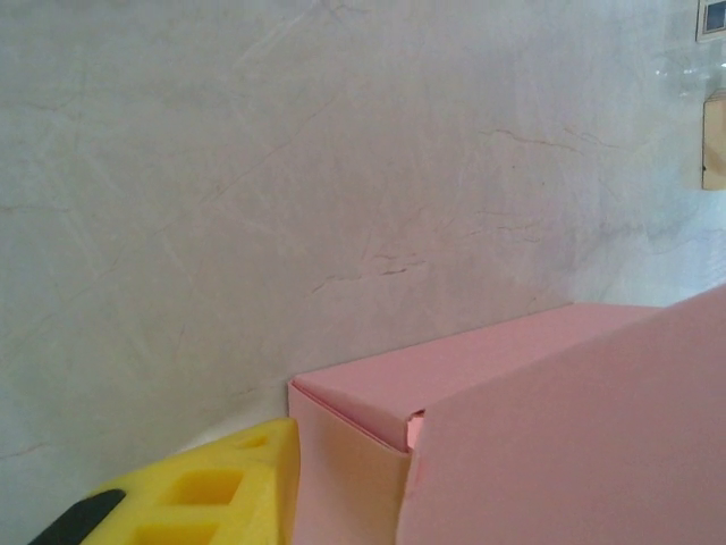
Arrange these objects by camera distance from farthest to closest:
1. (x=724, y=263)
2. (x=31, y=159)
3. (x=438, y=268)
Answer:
(x=724, y=263)
(x=438, y=268)
(x=31, y=159)

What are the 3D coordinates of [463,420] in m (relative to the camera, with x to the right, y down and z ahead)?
(0.019, 0.026, 0.080)

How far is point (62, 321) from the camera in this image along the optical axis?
0.249 feet

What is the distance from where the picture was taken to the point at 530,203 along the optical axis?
16.5 centimetres

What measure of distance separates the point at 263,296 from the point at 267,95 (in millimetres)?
43

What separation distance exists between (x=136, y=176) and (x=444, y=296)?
3.71 inches

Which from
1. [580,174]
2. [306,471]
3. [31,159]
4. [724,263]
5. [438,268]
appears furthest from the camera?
[724,263]

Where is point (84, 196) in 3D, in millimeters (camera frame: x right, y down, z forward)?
(-46, -13, 75)

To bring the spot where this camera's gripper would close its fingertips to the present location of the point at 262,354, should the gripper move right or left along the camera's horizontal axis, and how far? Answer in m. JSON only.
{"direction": "left", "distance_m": 0.022}

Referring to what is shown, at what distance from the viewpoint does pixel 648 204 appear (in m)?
0.24

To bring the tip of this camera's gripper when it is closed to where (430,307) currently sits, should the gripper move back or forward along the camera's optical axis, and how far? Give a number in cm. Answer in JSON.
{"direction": "forward", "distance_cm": 4.5}

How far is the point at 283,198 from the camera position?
0.10m

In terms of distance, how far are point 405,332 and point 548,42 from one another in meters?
0.12

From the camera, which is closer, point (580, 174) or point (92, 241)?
point (92, 241)

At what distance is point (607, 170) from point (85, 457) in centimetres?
22.1

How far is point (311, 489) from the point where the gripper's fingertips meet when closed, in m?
0.02

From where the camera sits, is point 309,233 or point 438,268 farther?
point 438,268

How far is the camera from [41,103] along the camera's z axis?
70 mm

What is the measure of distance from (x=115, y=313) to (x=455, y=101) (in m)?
0.11

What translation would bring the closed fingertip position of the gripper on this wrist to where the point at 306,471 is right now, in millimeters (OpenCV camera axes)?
(-12, 10, 8)

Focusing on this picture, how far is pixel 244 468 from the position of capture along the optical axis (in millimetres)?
70

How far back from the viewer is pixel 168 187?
0.275 feet

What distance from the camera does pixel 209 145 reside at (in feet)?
0.29

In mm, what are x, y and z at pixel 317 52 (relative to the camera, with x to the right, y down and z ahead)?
(-9, -50, 100)

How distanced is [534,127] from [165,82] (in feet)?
0.42

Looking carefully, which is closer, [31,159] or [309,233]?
[31,159]

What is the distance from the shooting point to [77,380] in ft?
0.26
